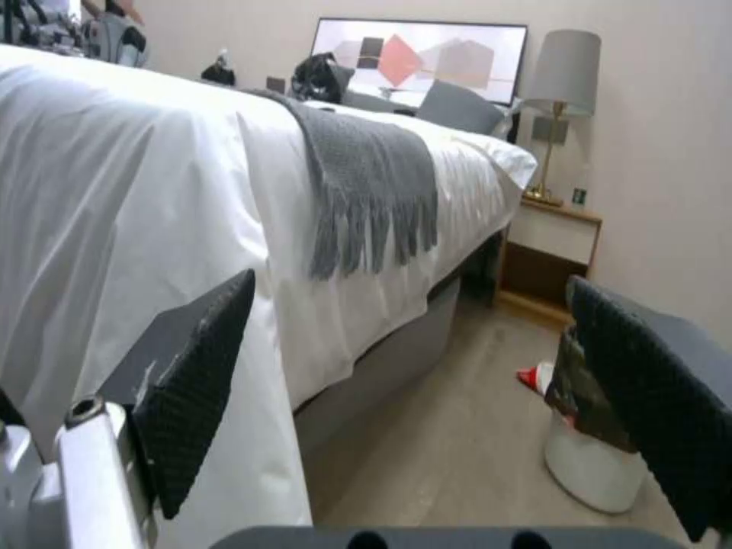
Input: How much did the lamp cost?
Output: The photo can't show that.
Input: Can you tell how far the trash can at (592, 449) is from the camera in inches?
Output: 32.3 inches
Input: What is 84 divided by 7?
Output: It's 12.
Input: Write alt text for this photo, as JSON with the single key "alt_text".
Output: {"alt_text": "A bedroom seen between dark gripper fingers, with a white-covered bed, a fringed gray throw, a nightstand and a lamp."}
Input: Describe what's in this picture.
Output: A gripper's dark fingers frame a bedroom with a bed in white bedding and a gray fringed throw, a lamp on a nightstand, framed abstract art, and a white bin on the floor.
